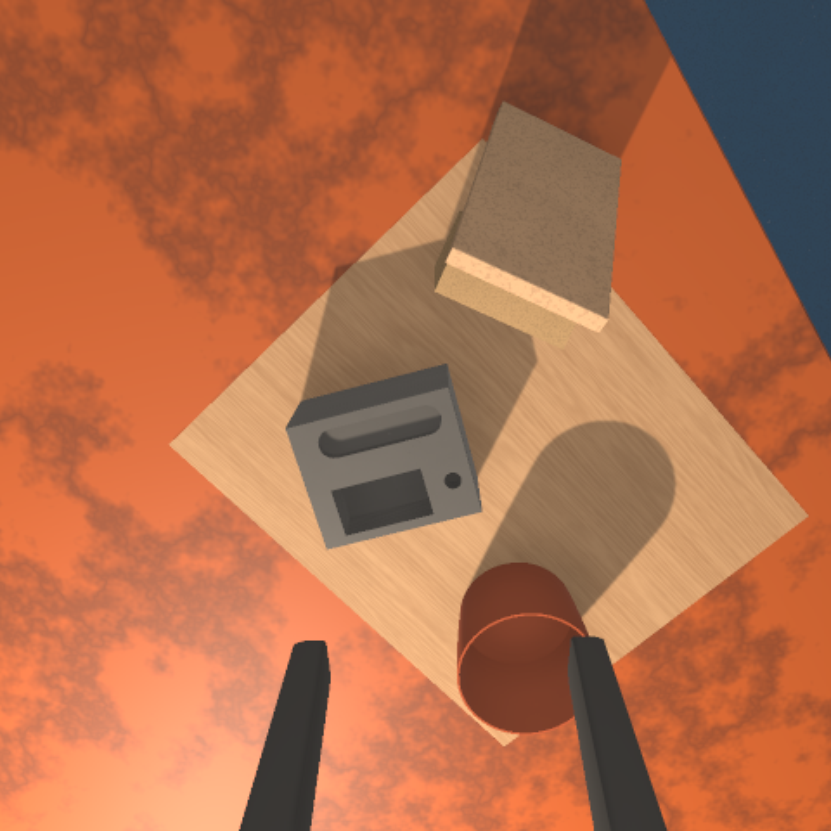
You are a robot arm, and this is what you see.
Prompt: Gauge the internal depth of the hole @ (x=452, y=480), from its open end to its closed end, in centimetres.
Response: 1.4 cm

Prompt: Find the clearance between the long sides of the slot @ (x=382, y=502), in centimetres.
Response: 3.8 cm

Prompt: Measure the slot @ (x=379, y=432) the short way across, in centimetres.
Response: 2.3 cm

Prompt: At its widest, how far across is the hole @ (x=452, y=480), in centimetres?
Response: 1.3 cm

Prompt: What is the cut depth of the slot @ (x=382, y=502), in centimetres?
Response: 3.2 cm

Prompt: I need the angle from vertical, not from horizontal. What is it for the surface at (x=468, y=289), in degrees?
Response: 90 degrees

